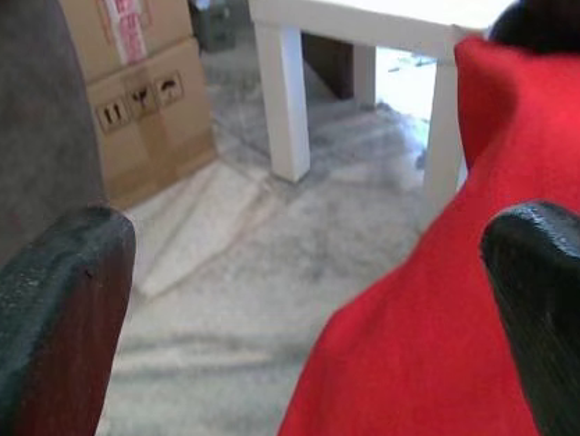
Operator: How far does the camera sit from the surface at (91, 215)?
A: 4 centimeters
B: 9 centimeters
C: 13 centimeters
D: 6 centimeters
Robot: B
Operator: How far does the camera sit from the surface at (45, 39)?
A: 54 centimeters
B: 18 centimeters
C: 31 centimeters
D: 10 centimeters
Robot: A
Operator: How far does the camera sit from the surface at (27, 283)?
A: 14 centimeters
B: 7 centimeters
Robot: B
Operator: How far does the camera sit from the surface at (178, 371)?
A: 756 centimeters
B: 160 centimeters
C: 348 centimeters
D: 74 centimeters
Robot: D
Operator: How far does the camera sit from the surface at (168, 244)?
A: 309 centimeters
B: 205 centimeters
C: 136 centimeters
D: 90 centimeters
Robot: D
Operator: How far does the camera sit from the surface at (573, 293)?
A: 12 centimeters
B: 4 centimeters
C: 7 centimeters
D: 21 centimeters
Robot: C
